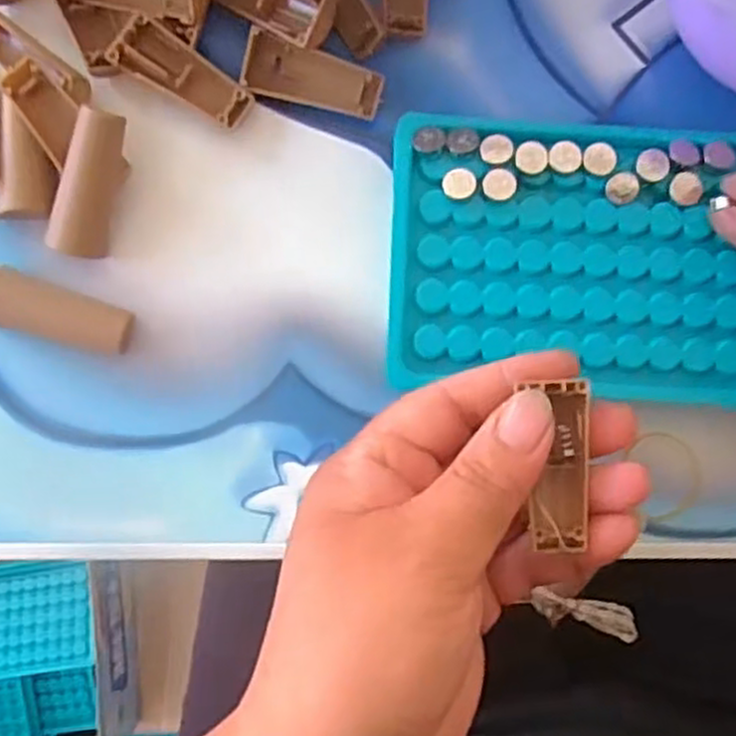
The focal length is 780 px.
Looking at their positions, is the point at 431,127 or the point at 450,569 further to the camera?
the point at 431,127

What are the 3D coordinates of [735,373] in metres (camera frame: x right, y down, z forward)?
(0.126, 0.002, 0.267)

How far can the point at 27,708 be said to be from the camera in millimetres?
700

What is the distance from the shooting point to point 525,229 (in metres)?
0.27

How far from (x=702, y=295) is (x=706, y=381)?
0.03 metres

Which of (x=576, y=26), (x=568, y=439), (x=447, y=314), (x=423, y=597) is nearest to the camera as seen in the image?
(x=423, y=597)

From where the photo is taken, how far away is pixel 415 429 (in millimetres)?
229

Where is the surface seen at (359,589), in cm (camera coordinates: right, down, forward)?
(-0.2, 5.6, 19.6)

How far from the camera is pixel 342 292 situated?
0.28m

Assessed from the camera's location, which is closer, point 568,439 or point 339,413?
point 568,439

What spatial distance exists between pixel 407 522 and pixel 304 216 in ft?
0.43

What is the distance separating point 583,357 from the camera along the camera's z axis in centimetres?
26.5

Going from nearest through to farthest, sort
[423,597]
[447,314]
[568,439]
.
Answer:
1. [423,597]
2. [568,439]
3. [447,314]

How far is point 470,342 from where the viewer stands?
26.4 cm

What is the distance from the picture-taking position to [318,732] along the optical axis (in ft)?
0.61

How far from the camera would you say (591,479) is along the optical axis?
22.4cm

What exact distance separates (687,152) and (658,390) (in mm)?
83

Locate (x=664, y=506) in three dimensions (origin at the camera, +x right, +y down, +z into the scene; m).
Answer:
(0.106, 0.049, 0.276)

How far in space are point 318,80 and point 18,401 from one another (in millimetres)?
158

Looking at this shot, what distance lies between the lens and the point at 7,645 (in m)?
0.70

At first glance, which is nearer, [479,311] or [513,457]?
[513,457]

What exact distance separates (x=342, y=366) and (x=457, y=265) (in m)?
0.05
